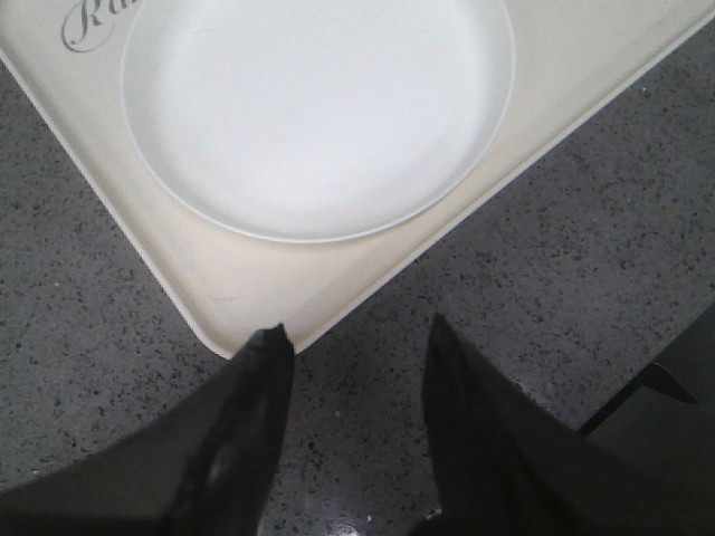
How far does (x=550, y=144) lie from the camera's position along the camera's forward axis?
254mm

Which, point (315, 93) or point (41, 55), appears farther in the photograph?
point (41, 55)

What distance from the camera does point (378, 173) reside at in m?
0.258

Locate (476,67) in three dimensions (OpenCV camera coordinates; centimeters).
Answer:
(5.7, -8.5, 26.6)

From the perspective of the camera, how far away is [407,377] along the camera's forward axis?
0.756ft

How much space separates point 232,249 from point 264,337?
14.7 centimetres

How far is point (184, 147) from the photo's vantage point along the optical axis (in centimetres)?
27.0

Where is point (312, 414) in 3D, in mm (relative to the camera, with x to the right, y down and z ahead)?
(-19, 72, 229)

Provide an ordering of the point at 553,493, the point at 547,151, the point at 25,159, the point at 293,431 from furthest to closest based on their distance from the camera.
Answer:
the point at 25,159
the point at 547,151
the point at 293,431
the point at 553,493

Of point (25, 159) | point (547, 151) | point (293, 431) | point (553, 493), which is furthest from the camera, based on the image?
point (25, 159)

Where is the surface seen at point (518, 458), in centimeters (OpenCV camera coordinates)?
(2.1, 2.9, 7.4)

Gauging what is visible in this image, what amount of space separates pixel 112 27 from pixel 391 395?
0.242 metres

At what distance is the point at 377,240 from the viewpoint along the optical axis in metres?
0.249

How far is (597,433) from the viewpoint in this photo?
218 millimetres

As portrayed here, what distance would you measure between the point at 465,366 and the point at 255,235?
0.160 metres

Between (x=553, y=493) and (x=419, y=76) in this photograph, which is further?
(x=419, y=76)

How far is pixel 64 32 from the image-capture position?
0.298m

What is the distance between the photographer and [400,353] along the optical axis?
234 millimetres

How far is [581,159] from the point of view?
254 millimetres

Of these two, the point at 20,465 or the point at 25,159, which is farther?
the point at 25,159

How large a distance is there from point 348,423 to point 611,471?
0.167 metres

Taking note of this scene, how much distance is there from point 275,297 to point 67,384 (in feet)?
0.320

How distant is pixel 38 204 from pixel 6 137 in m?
0.045
